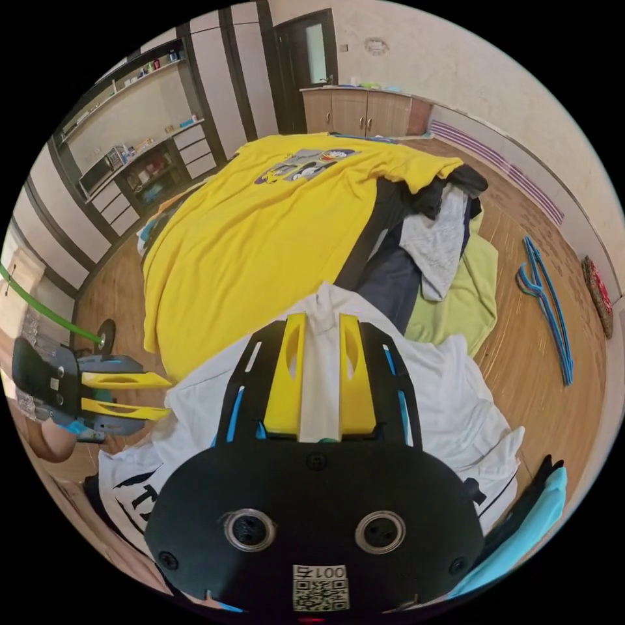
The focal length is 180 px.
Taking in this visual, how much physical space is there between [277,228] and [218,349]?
0.635 ft

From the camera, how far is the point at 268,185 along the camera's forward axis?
0.303 metres

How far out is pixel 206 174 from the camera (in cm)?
178.2

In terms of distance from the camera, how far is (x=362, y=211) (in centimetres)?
23.5

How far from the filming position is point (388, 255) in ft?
0.808

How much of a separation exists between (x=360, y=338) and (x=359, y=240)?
0.176m

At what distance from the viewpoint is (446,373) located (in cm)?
17.9

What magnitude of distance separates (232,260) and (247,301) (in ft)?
0.240

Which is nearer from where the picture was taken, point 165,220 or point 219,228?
point 219,228

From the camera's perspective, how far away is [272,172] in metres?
0.341

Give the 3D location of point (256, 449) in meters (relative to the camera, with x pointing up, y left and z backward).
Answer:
(-0.041, 0.018, -0.046)

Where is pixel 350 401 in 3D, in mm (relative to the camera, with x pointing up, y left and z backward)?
(-33, -14, -67)

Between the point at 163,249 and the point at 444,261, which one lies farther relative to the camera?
the point at 163,249

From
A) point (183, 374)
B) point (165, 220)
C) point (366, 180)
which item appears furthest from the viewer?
point (165, 220)

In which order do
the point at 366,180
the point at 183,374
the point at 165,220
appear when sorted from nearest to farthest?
the point at 183,374 < the point at 366,180 < the point at 165,220

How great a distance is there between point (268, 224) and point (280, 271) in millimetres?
95

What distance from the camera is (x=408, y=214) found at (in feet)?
0.796

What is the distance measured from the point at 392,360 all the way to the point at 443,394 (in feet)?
0.539

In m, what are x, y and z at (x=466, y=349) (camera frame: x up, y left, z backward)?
(-0.044, -0.212, -0.199)

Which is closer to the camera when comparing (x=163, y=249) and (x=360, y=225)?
(x=360, y=225)

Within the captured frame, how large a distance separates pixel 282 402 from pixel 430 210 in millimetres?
327

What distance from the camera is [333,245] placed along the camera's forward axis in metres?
0.229

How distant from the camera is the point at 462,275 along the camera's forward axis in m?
0.242
